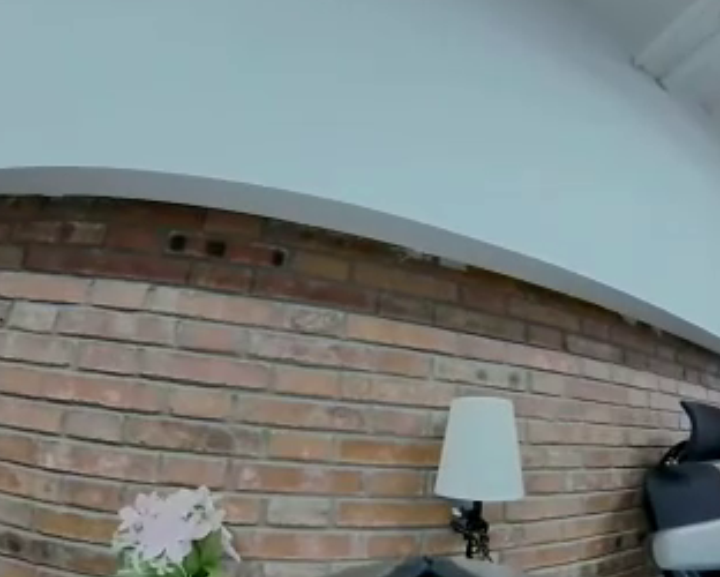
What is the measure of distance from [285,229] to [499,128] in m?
0.546

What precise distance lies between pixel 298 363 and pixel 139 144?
488 millimetres

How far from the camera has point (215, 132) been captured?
0.628 metres

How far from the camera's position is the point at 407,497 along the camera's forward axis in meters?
0.571

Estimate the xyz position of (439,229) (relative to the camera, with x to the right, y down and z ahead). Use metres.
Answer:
(0.144, -0.112, 0.650)

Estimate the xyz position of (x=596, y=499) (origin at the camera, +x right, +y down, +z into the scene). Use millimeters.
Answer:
(597, 507, 640)

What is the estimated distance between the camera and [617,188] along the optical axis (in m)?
0.858

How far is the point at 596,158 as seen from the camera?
87.8 centimetres

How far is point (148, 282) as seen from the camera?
645 millimetres

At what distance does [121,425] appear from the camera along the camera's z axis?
0.534m

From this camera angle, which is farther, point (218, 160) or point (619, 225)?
point (619, 225)

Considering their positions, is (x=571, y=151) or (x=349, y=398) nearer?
(x=349, y=398)

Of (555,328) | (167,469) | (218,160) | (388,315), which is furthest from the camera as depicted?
(555,328)

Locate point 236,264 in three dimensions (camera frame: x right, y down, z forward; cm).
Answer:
(-23.9, -5.2, 69.2)

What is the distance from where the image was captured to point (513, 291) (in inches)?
31.78

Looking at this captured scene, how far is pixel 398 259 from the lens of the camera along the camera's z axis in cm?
76.8

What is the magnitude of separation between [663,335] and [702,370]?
0.972 feet

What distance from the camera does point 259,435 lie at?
1.879ft

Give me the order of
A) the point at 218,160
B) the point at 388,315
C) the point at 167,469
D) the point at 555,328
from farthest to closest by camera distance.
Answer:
the point at 555,328, the point at 388,315, the point at 218,160, the point at 167,469

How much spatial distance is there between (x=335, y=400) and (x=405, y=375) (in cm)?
14.7

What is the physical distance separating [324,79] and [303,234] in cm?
32.9

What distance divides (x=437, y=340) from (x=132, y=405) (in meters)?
0.596

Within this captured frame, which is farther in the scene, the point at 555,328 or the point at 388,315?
the point at 555,328
